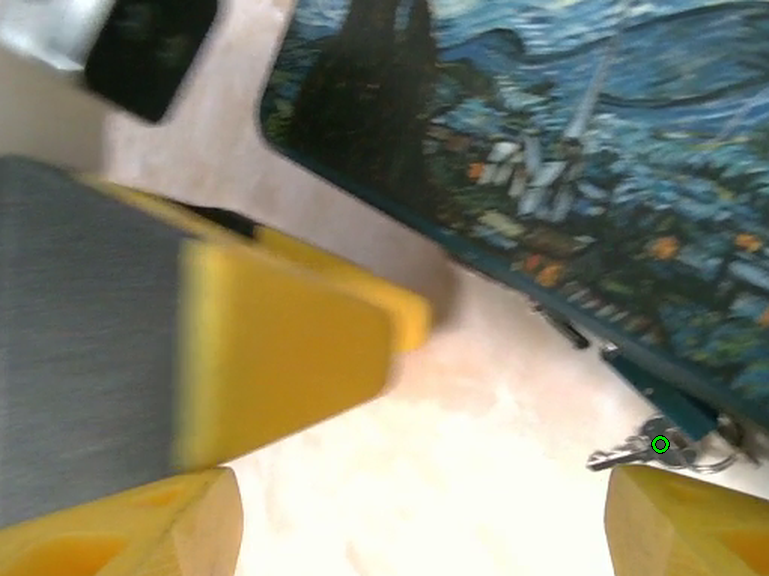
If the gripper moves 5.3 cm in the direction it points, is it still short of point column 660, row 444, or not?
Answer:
no
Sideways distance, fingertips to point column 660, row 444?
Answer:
right: 5.7 cm
